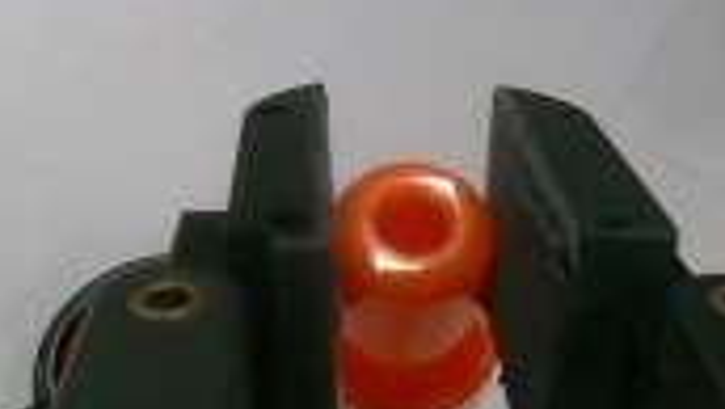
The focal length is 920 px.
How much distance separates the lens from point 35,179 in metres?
0.26

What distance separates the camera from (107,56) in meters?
0.30

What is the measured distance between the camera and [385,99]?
30.0 centimetres

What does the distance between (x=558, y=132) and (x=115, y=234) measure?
177mm

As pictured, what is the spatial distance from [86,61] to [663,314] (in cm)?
24.7

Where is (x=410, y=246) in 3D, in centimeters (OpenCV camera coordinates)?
(0.5, 0.5, 10.4)

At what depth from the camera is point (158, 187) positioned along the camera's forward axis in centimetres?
26.5

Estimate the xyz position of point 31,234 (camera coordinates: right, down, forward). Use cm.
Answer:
(-9.1, 0.8, 24.9)

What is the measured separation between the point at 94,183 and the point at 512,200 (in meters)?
0.19

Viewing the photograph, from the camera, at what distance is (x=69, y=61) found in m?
0.29

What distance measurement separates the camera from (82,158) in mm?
268

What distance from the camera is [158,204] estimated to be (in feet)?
0.86

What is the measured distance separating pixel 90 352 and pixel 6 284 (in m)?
0.18

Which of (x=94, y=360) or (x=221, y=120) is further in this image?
(x=221, y=120)

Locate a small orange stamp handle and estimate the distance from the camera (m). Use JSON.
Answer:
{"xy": [410, 301], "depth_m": 0.102}

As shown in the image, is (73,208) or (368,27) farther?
(368,27)

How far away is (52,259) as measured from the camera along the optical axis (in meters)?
0.24
